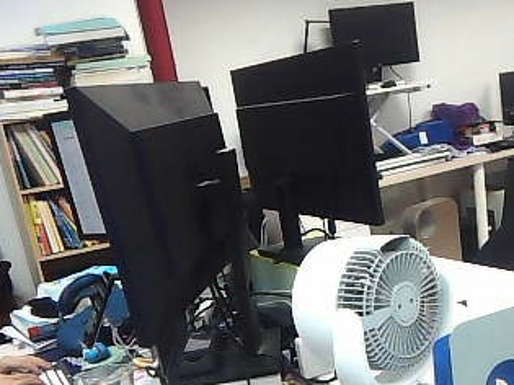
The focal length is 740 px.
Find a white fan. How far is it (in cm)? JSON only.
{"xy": [371, 300], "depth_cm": 101.9}
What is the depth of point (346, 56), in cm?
142.7
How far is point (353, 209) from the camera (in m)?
1.54
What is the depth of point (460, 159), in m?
3.74
